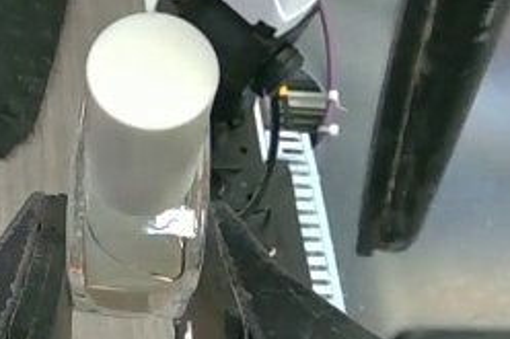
Q: For someone standing behind the camera and looking the same way, is the small bottle at (136,227) to their left or right?
A: left
Q: Would someone who claims the white cap at (151,72) lies left of the image centre be mistaken?
A: no
